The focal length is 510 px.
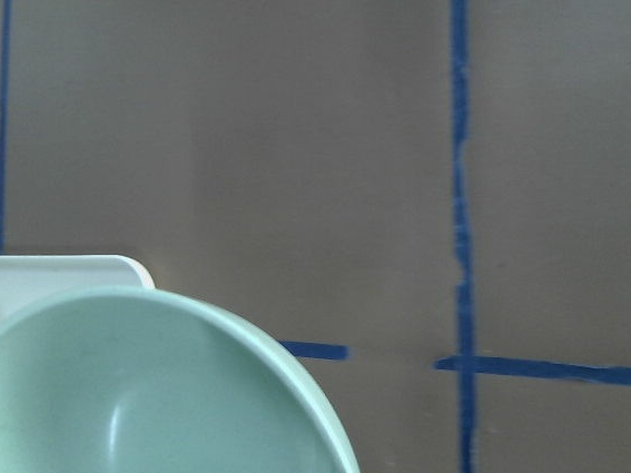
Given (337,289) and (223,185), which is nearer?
(337,289)

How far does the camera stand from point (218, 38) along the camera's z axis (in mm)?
381

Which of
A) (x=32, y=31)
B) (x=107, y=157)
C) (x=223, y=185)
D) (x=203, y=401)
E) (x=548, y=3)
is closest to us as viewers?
(x=203, y=401)

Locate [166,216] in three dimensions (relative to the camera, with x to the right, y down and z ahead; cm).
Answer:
(-11.4, -1.5, 39.2)

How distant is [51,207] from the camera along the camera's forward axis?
0.438 metres

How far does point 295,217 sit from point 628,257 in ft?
0.648

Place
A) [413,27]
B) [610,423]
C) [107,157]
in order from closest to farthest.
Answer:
[610,423] < [413,27] < [107,157]

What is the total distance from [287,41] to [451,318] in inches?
8.56

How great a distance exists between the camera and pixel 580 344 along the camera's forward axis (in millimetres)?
282

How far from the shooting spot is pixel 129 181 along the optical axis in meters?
0.407

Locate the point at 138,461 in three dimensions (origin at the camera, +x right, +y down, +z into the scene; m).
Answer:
(-0.065, 0.083, 0.190)

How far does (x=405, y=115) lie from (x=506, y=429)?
0.196 m

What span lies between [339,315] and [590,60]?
209mm

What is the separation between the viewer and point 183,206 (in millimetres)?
387

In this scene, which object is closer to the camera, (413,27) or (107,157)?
(413,27)

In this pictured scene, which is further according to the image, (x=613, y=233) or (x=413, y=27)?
(x=413, y=27)

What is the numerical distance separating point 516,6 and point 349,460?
10.62 inches

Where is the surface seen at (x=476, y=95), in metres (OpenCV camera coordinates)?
(0.097, -0.085, 0.309)

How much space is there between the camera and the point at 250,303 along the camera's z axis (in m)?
0.361

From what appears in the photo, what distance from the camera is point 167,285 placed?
0.388 meters

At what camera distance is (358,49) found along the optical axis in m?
0.338

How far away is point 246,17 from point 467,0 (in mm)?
156

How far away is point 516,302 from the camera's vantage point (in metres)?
0.295
